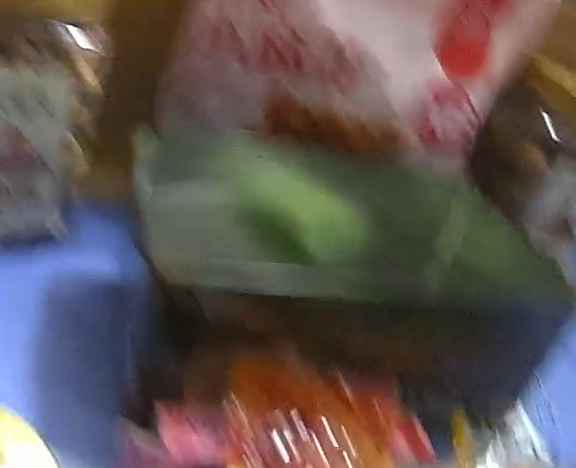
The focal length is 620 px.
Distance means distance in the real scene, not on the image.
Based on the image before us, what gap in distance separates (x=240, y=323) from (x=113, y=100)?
9.01 inches

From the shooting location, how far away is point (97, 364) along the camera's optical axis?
0.895 ft

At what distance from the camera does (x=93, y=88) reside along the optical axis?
0.307 m

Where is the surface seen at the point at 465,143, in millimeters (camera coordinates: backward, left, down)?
(-382, -111, -60)

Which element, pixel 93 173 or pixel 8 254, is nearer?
pixel 8 254

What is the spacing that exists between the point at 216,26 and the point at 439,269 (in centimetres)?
18.7

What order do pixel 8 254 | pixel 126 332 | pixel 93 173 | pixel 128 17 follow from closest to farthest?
pixel 126 332, pixel 8 254, pixel 128 17, pixel 93 173

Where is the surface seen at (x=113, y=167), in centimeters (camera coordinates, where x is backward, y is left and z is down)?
(-40.5, 11.7, -4.7)

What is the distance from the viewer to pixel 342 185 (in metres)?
0.321

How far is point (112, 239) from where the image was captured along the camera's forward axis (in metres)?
0.370

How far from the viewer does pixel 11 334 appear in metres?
0.272

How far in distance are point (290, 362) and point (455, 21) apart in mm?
251

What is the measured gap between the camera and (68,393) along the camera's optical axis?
0.250m

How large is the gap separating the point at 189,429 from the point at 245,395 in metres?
0.025

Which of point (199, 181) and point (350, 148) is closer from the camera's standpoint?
point (199, 181)

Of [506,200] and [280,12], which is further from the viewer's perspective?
[506,200]

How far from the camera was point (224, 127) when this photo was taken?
36.2 centimetres

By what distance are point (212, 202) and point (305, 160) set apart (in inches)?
3.50

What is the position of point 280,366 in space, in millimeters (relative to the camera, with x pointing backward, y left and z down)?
(-234, 3, 51)

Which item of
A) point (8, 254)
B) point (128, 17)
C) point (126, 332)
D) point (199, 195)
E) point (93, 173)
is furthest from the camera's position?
point (93, 173)

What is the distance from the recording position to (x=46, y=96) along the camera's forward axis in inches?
11.39

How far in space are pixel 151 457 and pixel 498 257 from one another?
19.0 cm

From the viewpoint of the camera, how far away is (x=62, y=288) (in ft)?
1.030
